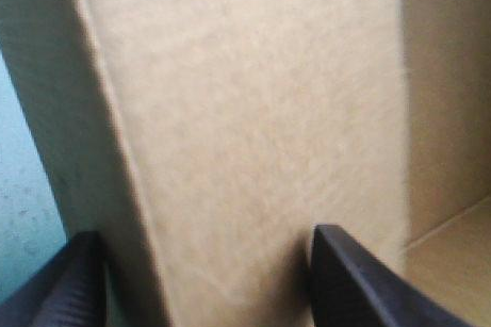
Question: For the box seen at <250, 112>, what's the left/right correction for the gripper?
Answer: 0.3 in to the right.

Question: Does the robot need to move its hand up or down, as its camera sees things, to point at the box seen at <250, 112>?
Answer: Up.

